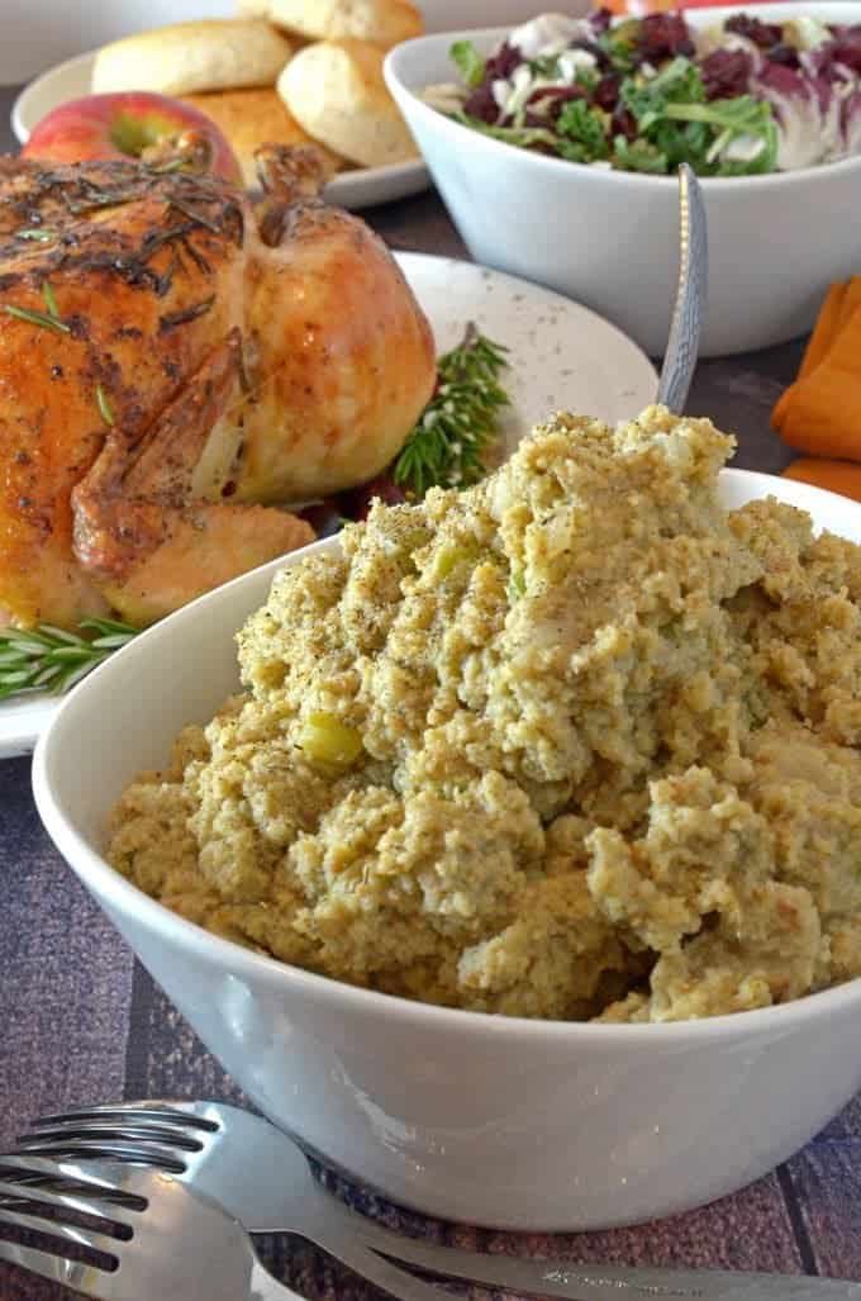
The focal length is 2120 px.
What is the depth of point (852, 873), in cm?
46.7
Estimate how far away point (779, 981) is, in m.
0.455
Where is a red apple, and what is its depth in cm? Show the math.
Position in the image: (125, 132)
Endpoints: (34, 129), (222, 134)
Span in the image = √((222 − 34)² + (134 − 129)²) = 188 px
Physical span ≈ 7.2 cm
Distance from the camera = focal length × physical span / span in the image = 2120 × 7.2 / 188 = 81.2 cm
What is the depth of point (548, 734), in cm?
46.5
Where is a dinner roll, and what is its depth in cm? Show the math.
Position in the image: (194, 57)
Endpoints: (93, 70), (293, 47)
Span in the image = √((293 − 93)² + (70 − 47)²) = 201 px
Physical span ≈ 8.6 cm
Distance from the camera = focal length × physical span / span in the image = 2120 × 8.6 / 201 = 90.7 cm
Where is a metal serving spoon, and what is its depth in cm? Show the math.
Position in the image: (686, 295)
Endpoints: (676, 413), (691, 171)
Span in the image = √((691 − 676)² + (413 − 171)²) = 242 px
Physical span ≈ 6.9 cm
Distance from the camera = focal length × physical span / span in the image = 2120 × 6.9 / 242 = 60.4 cm
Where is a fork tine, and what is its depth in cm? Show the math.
Position in the image: (134, 1115)
Endpoints: (38, 1116), (220, 1125)
Span in the image = √((220 − 38)² + (1125 − 1116)²) = 182 px
Physical span ≈ 4.3 cm
Distance from the camera = focal length × physical span / span in the image = 2120 × 4.3 / 182 = 50.1 cm
